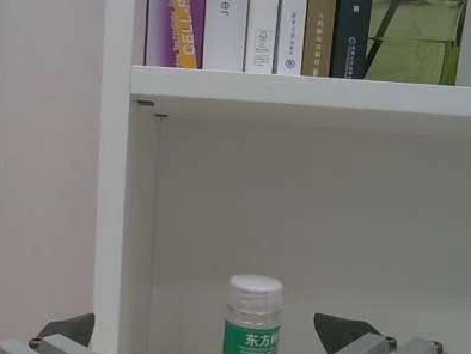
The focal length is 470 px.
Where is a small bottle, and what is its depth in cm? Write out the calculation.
Position in the image: (255, 303)
Endpoints: (227, 317), (280, 322)
Size in pixels = sqrt((280 - 227)**2 + (322 - 317)**2) = 53 px
True size ~ 3.8 cm
Distance from the camera = focal length * true size / size in pixels = 470 * 3.8 / 53 = 33.7 cm
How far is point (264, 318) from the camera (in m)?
0.33
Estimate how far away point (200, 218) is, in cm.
54.5
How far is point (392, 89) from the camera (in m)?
0.29
